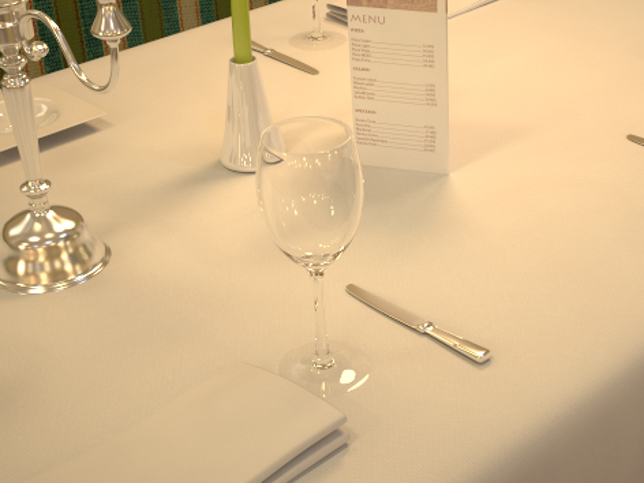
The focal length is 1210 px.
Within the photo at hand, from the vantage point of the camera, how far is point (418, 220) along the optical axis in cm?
131

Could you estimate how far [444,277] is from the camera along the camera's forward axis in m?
1.20

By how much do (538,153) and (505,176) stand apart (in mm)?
74

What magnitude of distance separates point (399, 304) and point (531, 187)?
28cm

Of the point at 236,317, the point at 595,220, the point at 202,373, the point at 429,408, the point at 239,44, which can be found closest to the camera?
the point at 429,408

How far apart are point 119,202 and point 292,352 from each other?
0.37 meters

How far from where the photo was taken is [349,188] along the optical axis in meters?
0.96

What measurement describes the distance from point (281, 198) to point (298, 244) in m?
0.04

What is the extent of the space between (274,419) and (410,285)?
0.86 feet

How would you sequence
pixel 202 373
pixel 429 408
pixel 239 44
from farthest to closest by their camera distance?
1. pixel 239 44
2. pixel 202 373
3. pixel 429 408

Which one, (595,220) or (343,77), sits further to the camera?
(343,77)

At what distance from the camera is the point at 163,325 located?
116 centimetres

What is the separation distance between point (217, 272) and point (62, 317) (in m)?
0.16

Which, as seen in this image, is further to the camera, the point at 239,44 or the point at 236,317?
the point at 239,44

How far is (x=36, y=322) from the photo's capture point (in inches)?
46.5

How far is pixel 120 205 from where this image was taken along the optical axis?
54.2 inches

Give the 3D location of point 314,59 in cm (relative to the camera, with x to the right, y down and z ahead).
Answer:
(-1, -26, 174)

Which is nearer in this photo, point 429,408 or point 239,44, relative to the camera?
point 429,408

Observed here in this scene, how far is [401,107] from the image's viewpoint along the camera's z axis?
1374mm

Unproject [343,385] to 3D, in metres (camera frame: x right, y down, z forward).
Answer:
(0.02, 0.12, 1.06)

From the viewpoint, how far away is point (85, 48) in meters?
2.57

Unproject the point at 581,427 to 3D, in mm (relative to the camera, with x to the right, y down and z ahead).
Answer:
(223, 160, 1031)

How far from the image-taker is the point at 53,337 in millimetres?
1157
